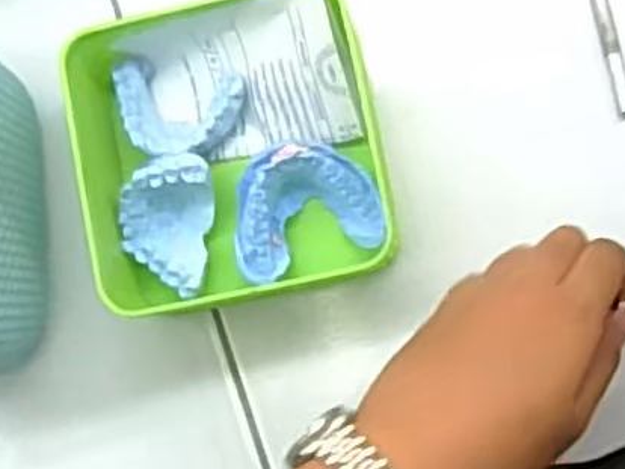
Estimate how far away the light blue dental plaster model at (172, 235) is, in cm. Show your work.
Edge pixels: (187, 152), (181, 298)
Real span ≈ 6.7 cm
Apparent span = √((187 - 181)² + (298 - 152)²) = 146 px
Focal length ≈ 1000 px
Distance from the camera = focal length × real span / apparent span = 1000 × 6.7 / 146 = 45.9 cm
